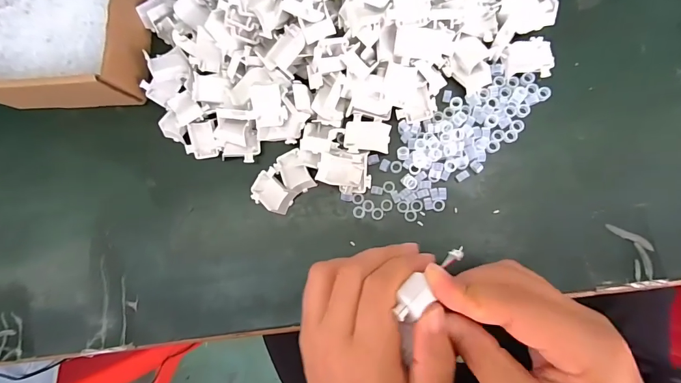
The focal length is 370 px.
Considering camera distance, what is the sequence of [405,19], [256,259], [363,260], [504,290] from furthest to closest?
[256,259], [405,19], [363,260], [504,290]

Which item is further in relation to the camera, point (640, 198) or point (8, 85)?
point (8, 85)

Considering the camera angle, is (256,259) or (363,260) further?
(256,259)

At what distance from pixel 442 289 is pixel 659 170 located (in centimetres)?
19.0

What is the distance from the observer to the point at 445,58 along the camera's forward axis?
0.274 meters

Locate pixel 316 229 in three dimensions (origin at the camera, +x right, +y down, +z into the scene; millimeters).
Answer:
(-18, 29, 288)

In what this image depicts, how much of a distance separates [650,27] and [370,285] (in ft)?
0.903

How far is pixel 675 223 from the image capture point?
248 millimetres

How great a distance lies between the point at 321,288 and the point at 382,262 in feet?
0.126

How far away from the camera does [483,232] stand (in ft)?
0.874

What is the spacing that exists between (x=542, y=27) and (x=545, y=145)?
0.292 feet

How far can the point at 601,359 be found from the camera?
167 millimetres

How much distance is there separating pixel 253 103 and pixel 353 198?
10.0cm

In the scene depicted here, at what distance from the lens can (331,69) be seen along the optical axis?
10.37 inches

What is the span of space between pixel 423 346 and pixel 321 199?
0.136m

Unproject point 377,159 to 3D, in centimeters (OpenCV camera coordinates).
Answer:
(2.8, -2.4, 28.3)

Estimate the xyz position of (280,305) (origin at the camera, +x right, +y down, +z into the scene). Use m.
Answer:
(-0.046, 0.086, 0.283)

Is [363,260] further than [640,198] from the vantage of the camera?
No

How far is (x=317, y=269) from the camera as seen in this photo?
8.54 inches

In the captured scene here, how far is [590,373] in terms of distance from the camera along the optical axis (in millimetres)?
168

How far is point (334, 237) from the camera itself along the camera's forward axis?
11.19 inches

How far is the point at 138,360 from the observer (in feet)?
2.700

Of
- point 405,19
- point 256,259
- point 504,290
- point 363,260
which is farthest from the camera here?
point 256,259
